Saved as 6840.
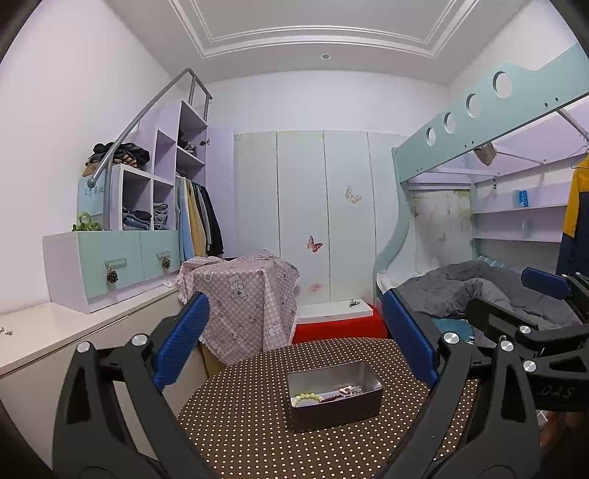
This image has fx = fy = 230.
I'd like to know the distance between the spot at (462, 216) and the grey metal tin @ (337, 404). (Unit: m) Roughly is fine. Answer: 2.2
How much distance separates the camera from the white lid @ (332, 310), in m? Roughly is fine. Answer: 1.6
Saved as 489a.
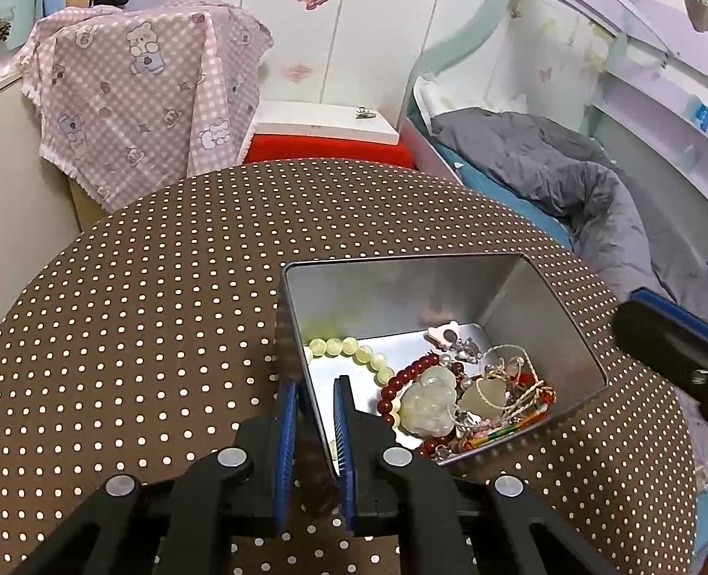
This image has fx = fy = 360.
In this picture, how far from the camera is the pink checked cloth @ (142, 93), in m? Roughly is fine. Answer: 0.6
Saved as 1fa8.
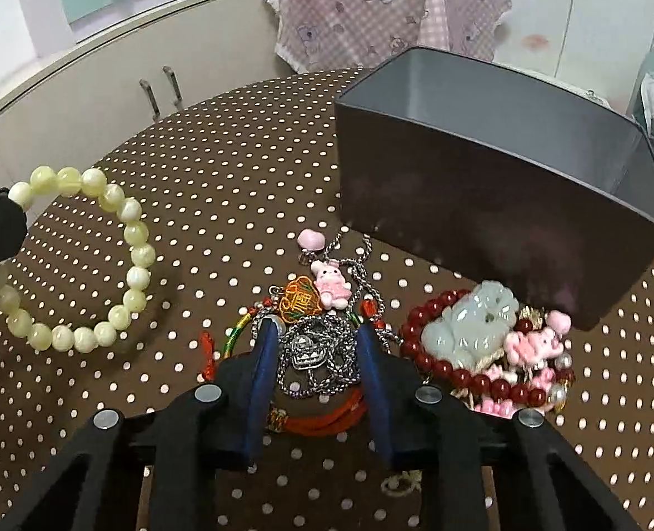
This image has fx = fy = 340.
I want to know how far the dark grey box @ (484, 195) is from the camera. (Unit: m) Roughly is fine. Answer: 0.1
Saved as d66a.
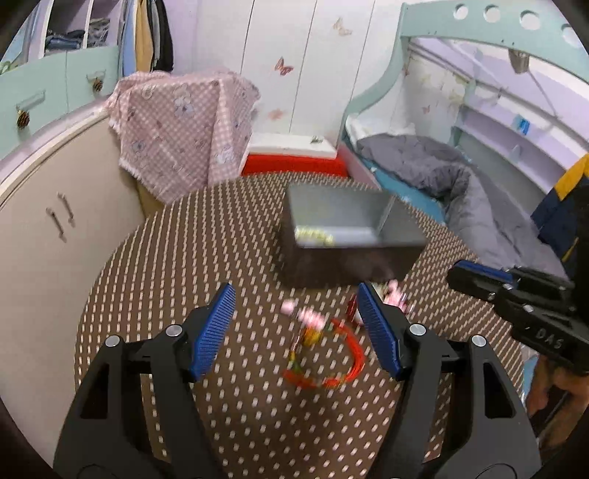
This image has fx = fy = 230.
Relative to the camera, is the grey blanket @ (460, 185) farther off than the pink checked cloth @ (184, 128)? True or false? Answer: true
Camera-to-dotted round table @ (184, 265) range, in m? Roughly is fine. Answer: 0.2
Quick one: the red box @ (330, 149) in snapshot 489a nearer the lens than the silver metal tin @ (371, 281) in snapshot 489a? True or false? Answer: false
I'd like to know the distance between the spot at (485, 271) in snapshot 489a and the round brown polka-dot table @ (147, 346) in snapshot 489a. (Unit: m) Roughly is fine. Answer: 0.2
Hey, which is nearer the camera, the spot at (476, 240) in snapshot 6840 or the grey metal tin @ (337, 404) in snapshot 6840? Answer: grey metal tin @ (337, 404) in snapshot 6840
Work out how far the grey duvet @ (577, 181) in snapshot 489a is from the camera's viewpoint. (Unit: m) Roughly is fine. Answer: 1.0
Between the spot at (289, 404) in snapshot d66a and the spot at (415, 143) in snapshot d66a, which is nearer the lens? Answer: spot at (289, 404) in snapshot d66a
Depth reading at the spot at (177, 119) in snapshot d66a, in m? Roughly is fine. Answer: 0.7
